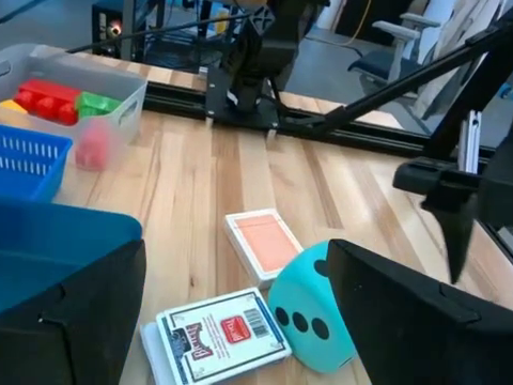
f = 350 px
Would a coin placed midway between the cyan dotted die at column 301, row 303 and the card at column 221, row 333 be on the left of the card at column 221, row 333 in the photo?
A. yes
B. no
B.
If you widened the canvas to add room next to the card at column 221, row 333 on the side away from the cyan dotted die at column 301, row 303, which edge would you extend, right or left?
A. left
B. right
A.
